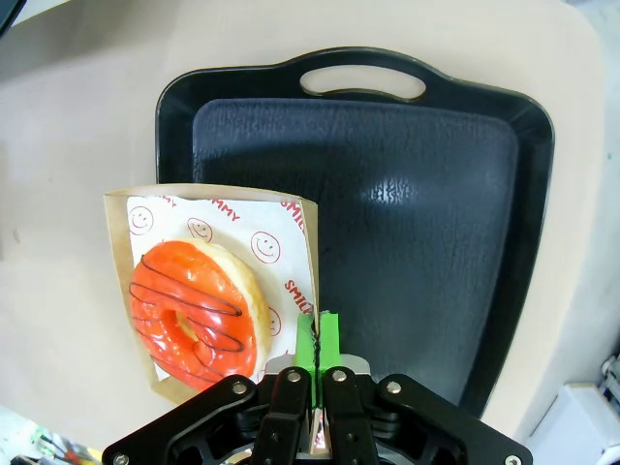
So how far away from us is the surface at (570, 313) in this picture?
The camera is 277 millimetres from the surface at (570, 313).
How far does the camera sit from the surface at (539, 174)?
Approximately 219 millimetres.
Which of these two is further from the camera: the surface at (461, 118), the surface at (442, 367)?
That's the surface at (442, 367).
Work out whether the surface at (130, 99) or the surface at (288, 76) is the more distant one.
Farther: the surface at (130, 99)
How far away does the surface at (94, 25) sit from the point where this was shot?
226 millimetres.
